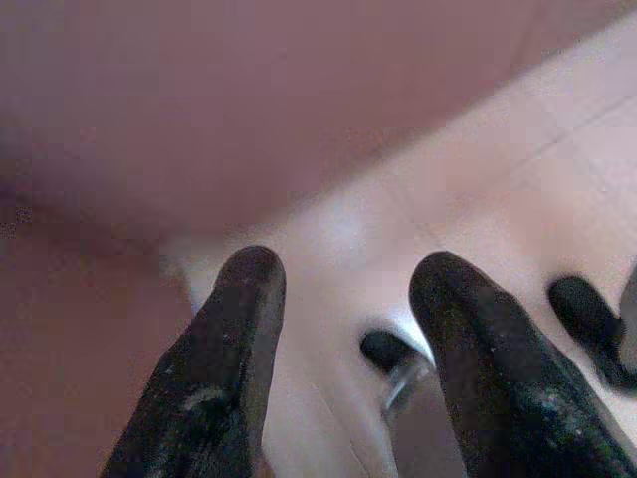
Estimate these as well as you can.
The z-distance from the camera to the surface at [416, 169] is 27.7 inches.
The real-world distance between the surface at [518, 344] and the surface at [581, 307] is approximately 25.3 inches.
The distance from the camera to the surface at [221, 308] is 2.8 inches.
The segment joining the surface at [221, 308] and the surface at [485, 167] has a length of 27.8 inches.
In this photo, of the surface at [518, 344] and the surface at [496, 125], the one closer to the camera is the surface at [518, 344].
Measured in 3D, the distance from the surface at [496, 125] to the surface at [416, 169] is 6.3 inches.
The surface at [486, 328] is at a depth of 2.7 inches.
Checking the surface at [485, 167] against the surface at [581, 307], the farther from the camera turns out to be the surface at [485, 167].
